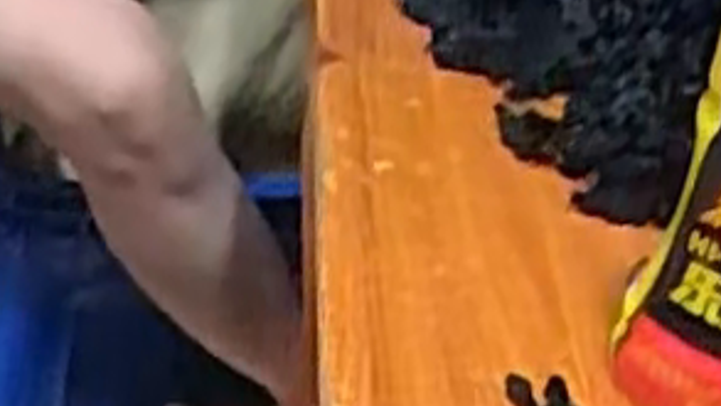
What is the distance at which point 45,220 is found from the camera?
120.7 cm

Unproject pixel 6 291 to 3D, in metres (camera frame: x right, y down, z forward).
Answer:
(-0.284, 0.071, 1.321)

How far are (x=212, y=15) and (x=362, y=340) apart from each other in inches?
40.22

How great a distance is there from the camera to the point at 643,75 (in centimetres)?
68.4

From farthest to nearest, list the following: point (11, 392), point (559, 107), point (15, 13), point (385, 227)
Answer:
1. point (11, 392)
2. point (15, 13)
3. point (559, 107)
4. point (385, 227)

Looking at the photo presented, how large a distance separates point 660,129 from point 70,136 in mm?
420

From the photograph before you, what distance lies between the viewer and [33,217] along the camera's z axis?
121.7 cm

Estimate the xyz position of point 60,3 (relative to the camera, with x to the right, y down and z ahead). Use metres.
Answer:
(-0.165, -0.109, 0.903)

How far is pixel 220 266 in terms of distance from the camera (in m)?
1.05

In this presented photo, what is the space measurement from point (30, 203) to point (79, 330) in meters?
0.12

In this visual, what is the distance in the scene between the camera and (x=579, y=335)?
0.56m

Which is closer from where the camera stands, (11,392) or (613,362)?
(613,362)

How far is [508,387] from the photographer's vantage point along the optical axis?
1.765ft

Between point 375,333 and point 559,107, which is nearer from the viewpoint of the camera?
point 375,333

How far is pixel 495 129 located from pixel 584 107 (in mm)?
37

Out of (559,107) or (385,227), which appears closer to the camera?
(385,227)

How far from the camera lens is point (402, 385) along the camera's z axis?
0.54 metres

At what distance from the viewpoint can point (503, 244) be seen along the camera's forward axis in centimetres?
61.3

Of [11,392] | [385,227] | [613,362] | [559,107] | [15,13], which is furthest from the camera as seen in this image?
[11,392]

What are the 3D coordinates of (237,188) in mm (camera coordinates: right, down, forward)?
(-80, -10, 1067)

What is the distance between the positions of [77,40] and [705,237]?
484 millimetres

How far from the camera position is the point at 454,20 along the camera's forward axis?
2.437 ft

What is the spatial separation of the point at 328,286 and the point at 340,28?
0.593ft
